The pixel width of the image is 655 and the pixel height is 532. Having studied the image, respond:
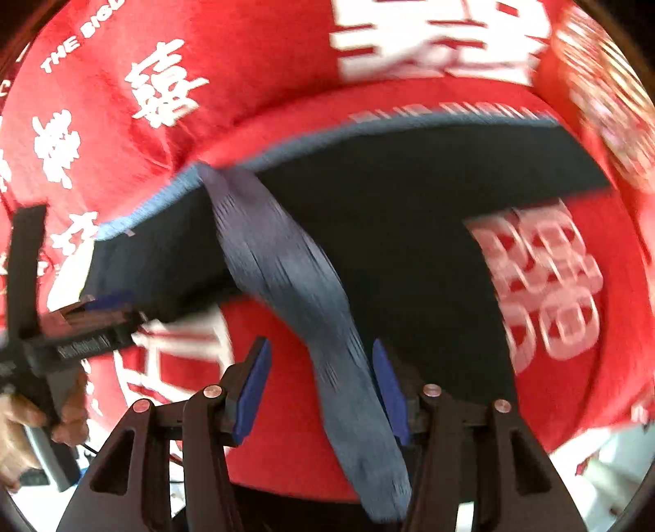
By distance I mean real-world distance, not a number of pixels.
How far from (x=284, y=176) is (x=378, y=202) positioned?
0.380 ft

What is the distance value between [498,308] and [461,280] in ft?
0.137

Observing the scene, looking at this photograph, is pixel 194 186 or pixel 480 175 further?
pixel 194 186

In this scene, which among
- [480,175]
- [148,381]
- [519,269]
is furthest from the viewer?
[148,381]

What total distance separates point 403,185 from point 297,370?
0.201 meters

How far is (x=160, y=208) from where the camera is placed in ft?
1.058

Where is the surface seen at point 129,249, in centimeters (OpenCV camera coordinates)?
(-31.7, -4.8, 32.1)

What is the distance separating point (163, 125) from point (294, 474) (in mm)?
518

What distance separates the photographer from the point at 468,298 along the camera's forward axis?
7.15 inches

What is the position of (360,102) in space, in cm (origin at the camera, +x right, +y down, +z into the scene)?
(5.4, -25.5, 29.7)

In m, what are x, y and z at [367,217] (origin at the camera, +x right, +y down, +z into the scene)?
(0.042, -0.057, 0.230)

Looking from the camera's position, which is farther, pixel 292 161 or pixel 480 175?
pixel 292 161

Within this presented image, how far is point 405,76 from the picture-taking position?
280mm

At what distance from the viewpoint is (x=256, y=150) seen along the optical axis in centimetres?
32.5

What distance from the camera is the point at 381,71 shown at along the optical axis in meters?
0.265

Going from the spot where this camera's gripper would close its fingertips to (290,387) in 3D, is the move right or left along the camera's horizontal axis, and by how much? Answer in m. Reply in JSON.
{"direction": "left", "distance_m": 0.030}

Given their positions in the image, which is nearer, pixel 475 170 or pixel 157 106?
pixel 475 170

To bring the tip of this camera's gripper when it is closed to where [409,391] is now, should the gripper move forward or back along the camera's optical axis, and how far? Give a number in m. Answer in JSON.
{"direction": "back", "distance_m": 0.058}

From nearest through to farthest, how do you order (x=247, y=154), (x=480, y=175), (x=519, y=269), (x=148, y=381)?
(x=519, y=269)
(x=480, y=175)
(x=148, y=381)
(x=247, y=154)

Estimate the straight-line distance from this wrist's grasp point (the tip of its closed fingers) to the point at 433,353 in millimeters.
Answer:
101

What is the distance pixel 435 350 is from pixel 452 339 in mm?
16

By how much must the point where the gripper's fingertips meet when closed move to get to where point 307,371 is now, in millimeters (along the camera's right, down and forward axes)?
(-14, 43, 74)

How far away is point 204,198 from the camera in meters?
0.294

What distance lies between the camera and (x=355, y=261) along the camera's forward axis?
0.713ft

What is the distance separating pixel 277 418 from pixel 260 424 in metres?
0.021

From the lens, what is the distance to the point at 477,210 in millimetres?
201

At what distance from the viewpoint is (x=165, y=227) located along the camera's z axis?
0.305m
